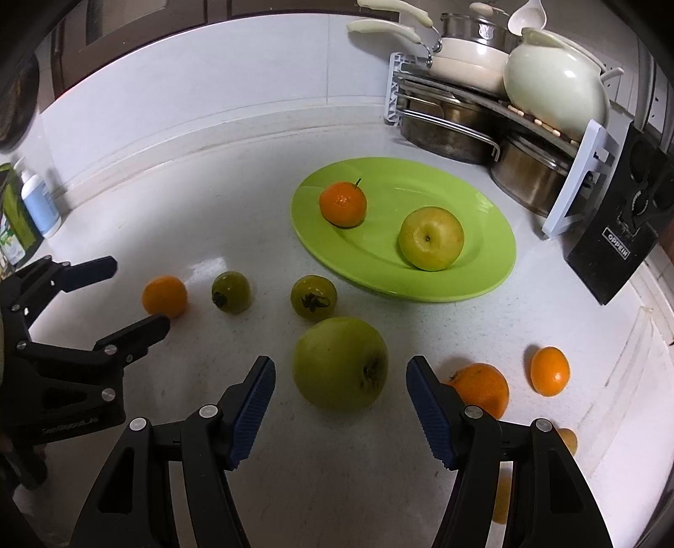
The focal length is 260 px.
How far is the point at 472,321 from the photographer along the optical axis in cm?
17.5

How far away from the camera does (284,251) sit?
21.3 cm

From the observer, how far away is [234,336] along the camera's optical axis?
0.16 meters

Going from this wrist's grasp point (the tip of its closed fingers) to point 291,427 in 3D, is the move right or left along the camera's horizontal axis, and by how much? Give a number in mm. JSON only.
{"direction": "left", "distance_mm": 28}

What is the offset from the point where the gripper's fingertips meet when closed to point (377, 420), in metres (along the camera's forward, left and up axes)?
(0.004, -0.020, -0.038)

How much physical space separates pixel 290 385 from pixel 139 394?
0.364 feet

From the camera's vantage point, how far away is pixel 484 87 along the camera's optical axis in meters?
0.26

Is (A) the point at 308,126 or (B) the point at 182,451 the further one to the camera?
(A) the point at 308,126

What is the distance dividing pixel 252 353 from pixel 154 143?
45.2cm

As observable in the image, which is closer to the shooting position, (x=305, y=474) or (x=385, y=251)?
(x=305, y=474)

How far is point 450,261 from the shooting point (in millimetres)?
174

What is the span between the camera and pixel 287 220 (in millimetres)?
240

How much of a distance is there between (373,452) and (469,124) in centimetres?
43.2

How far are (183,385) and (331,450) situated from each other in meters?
0.10

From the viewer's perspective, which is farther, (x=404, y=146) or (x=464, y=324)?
(x=404, y=146)

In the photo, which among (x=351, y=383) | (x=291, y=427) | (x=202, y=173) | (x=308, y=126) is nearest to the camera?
(x=351, y=383)

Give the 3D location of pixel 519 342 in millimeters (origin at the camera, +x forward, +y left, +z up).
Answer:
(164, -138, -41)

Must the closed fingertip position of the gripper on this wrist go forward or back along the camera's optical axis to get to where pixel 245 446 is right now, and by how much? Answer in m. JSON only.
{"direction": "back", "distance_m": 0.059}

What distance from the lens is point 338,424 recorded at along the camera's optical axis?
131 millimetres

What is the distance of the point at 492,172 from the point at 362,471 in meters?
0.43

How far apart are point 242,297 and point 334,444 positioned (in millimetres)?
108

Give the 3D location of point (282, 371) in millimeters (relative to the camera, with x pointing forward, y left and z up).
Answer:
(150, 35, -49)

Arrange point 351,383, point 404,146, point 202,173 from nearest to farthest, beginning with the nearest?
point 351,383, point 202,173, point 404,146

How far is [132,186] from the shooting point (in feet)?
1.02

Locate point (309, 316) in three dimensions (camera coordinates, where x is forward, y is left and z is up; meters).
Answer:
(0.162, 0.019, -0.017)

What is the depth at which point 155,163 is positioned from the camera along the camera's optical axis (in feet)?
1.14

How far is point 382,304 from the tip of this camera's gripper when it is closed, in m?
0.07
